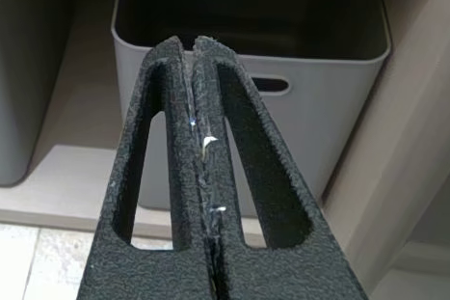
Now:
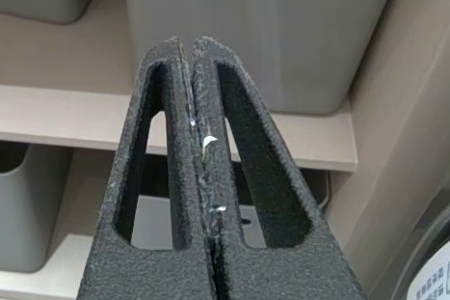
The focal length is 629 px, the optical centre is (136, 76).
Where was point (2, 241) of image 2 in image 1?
out of view
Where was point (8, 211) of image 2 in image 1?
out of view
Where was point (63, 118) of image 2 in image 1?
out of view
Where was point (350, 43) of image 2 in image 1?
out of view
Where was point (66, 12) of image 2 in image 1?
out of view
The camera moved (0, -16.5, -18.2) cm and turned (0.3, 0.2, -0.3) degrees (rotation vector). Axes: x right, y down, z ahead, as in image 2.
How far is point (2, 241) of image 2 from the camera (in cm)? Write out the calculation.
In image 1: out of view, so can't triangulate
Depth by eye ~ 92.8 cm
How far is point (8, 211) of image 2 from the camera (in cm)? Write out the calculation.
In image 1: out of view, so can't triangulate
Depth by eye ~ 84.9 cm
